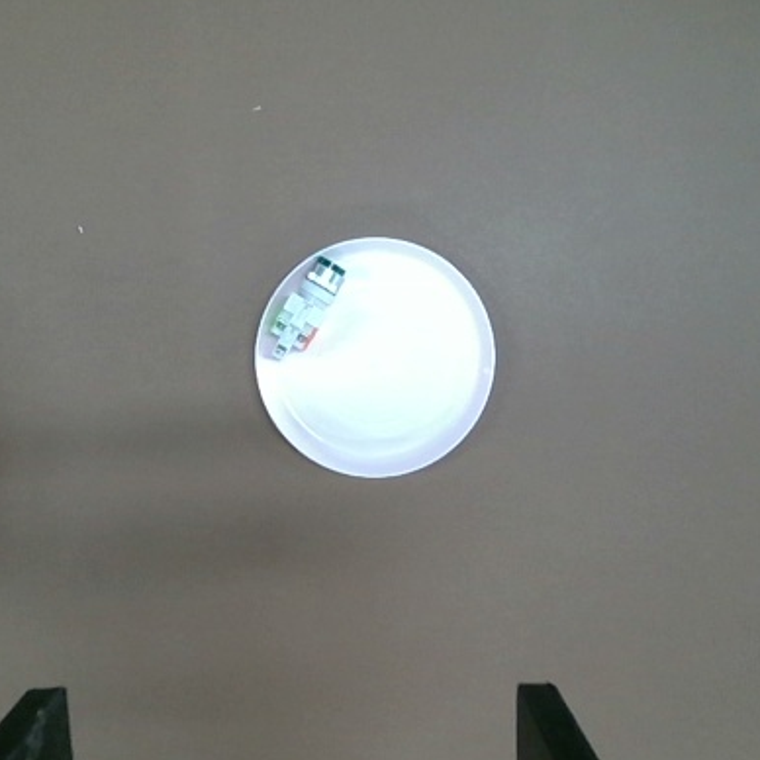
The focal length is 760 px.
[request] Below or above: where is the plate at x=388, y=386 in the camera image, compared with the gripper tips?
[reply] The plate at x=388, y=386 appears above the gripper tips in the camera image.
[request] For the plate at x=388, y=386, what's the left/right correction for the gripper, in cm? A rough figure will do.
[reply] 5 centimeters to the right, more or less.
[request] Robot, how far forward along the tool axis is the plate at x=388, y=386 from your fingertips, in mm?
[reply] 445 millimeters forward.
